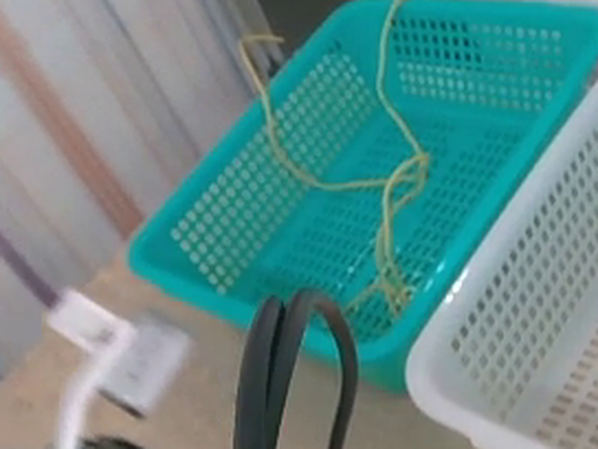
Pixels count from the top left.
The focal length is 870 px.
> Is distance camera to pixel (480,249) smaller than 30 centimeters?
nope
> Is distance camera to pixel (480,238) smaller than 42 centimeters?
nope
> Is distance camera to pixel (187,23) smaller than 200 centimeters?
yep
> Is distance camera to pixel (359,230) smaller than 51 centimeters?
nope
